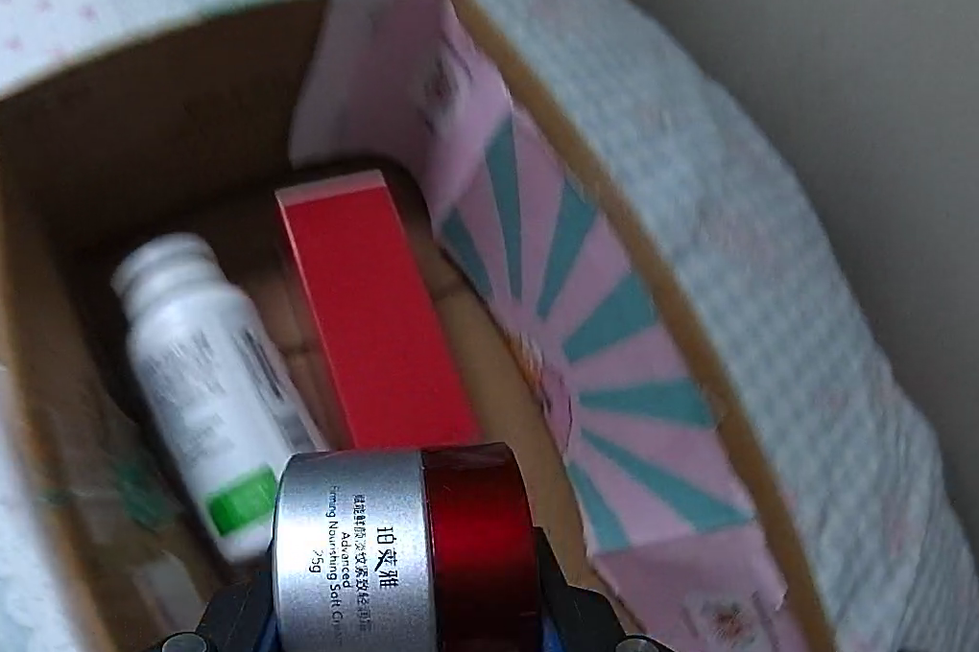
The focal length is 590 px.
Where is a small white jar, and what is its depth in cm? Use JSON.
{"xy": [228, 412], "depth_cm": 16.9}
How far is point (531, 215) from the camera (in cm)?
19.0
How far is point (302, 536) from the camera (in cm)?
9.4
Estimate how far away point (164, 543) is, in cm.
15.5
